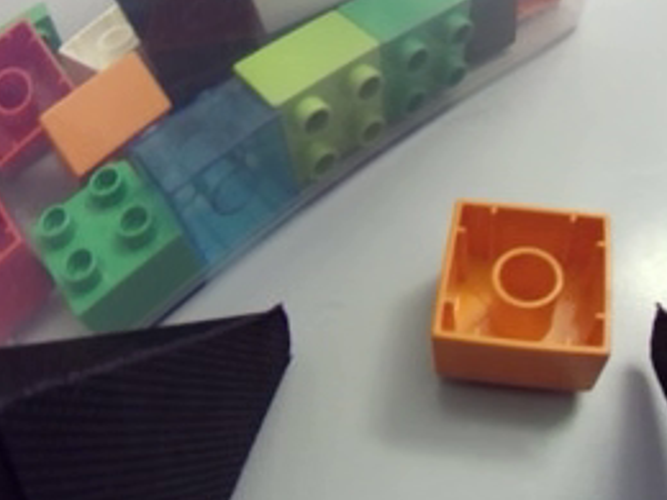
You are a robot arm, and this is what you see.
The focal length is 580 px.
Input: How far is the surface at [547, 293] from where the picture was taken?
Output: 10.6cm
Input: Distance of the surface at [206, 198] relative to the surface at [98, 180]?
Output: 2.8cm
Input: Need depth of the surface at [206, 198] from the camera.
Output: 12.4cm
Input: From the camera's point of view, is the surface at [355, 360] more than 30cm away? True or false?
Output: false
